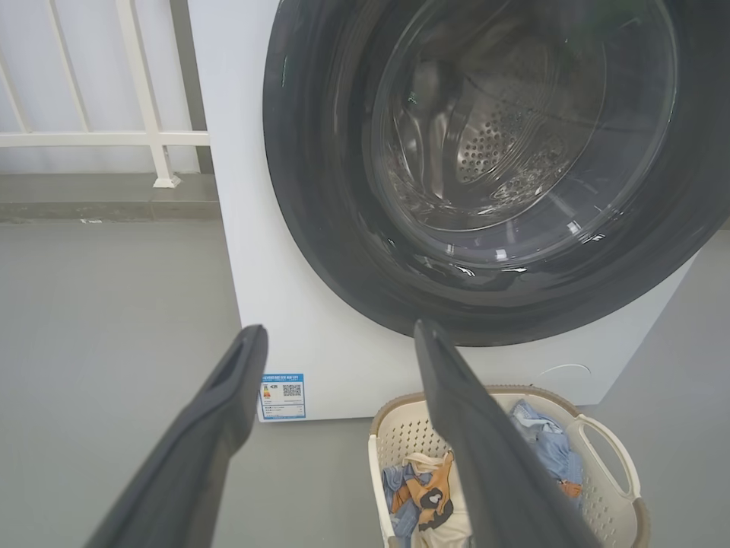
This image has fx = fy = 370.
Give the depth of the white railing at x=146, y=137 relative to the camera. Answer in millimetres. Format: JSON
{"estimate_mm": 769}
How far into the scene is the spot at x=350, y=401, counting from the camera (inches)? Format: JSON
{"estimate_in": 19.8}
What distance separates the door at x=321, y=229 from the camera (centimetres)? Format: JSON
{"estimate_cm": 32.8}
